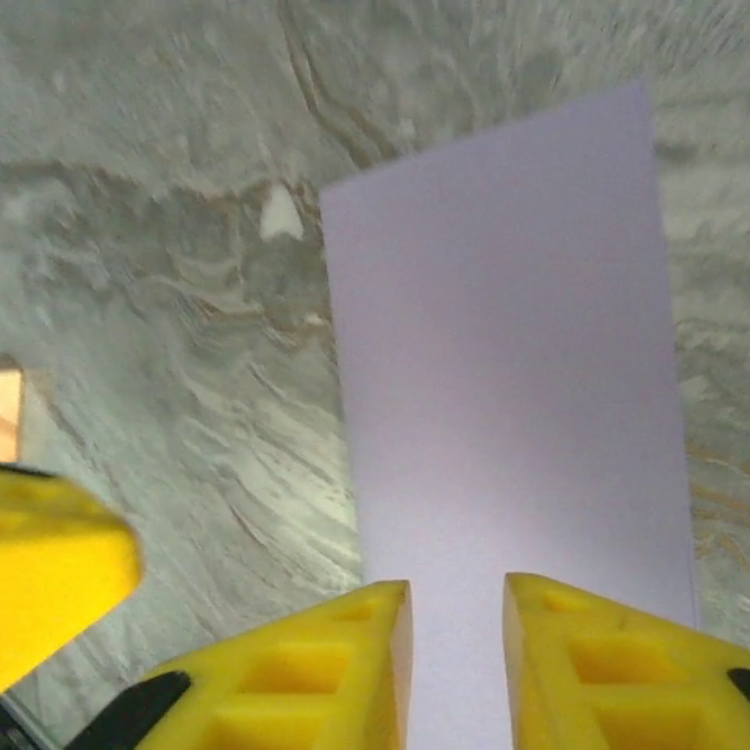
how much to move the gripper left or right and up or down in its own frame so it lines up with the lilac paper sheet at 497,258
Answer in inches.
right by 0.4 inches, up by 1.3 inches
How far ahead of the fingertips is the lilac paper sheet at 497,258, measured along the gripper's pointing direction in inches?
3.1 inches
